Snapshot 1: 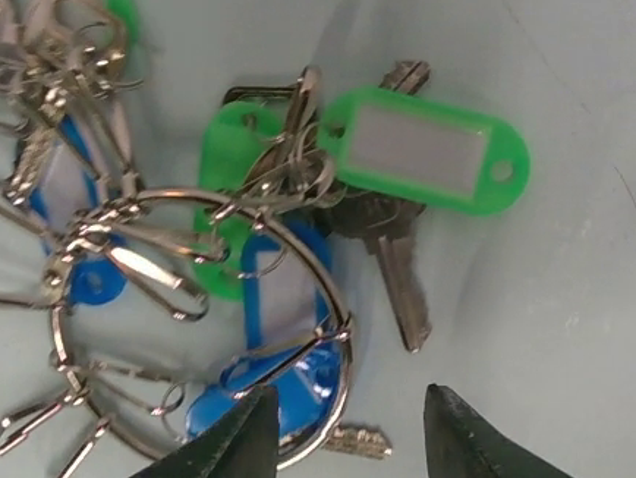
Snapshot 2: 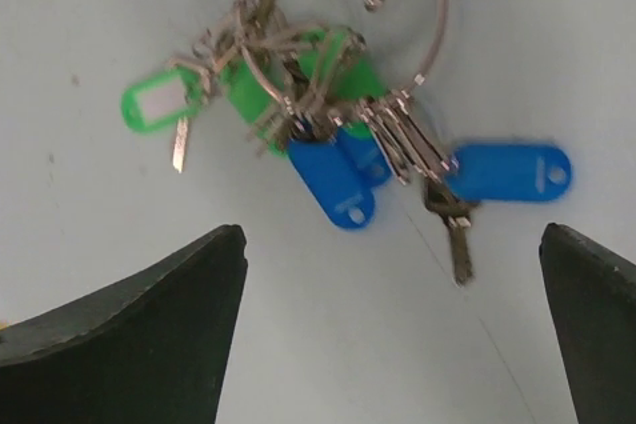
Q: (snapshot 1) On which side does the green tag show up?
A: Right.
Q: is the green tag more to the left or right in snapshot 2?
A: Left.
